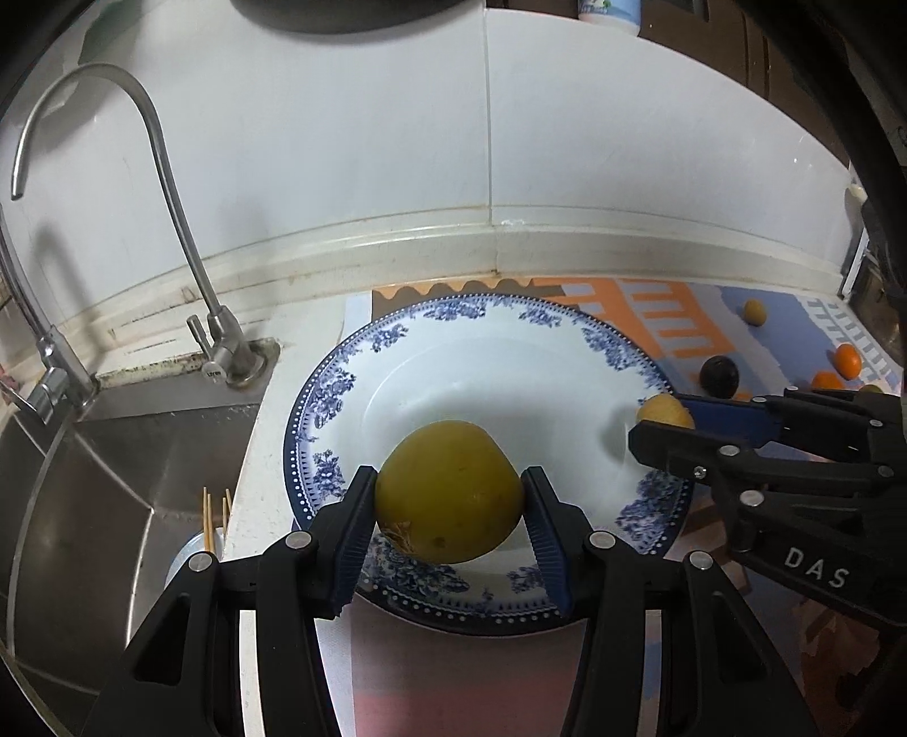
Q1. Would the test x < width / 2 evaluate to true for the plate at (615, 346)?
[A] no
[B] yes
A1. A

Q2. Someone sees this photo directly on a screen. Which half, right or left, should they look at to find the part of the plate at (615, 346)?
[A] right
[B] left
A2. A

